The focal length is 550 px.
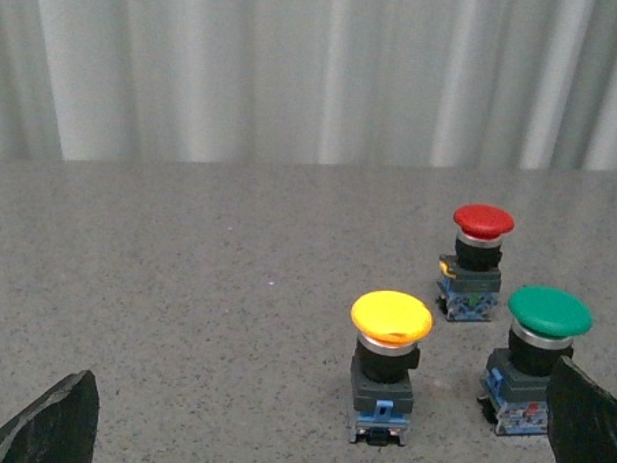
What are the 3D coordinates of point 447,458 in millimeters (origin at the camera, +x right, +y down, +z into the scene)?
(73, 119, 285)

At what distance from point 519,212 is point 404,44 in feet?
0.78

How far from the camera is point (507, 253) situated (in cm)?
50.3

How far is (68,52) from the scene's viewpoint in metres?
0.63

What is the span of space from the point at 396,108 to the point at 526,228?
230mm

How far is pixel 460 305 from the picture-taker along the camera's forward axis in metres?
0.40

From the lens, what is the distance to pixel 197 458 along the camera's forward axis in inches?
10.68

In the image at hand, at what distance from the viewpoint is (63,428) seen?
0.08 metres

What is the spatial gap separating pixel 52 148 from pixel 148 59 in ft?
0.58

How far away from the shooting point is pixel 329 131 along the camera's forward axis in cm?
69.0

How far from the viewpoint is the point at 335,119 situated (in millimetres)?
683

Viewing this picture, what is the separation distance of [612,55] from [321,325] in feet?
1.73

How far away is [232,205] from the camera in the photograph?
57.5 cm

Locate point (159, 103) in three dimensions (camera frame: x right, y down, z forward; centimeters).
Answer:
(-18.9, -16.2, 68.6)

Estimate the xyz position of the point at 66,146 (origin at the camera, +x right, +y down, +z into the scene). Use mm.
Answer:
(-306, -107, 672)

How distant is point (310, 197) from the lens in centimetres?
60.6

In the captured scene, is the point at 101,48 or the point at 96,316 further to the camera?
the point at 101,48

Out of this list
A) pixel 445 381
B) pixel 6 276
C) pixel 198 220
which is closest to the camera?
pixel 445 381

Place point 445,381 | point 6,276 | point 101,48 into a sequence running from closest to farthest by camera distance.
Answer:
point 445,381 → point 6,276 → point 101,48

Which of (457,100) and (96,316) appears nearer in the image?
(96,316)

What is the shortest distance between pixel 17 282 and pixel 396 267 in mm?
312

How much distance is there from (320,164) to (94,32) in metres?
0.31

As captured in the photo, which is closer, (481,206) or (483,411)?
(483,411)
